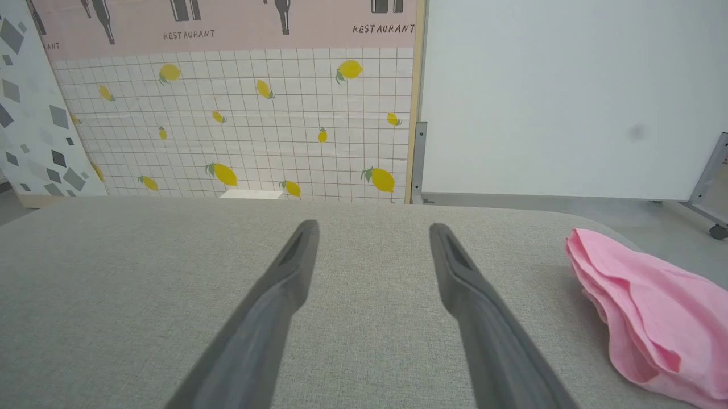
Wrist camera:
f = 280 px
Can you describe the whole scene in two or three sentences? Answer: Two dark gripper fingers reach over a grey, textured surface with a folded pink cloth at its right side. Behind it stand a panel with a grid and fruit pattern and a plain white board. Part of a grey floor is visible on the right.
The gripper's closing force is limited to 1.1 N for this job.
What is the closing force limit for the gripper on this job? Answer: The closing force limit is 1.1 N.
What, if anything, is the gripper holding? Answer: The gripper is not holding anything.
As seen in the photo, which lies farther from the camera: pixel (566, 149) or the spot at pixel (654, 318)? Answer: pixel (566, 149)
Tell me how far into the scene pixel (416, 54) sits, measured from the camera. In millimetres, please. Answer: 805 millimetres
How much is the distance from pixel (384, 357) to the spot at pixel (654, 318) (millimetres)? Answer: 222 millimetres
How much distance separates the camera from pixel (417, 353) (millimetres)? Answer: 229 millimetres
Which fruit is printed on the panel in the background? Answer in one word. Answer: Lemon
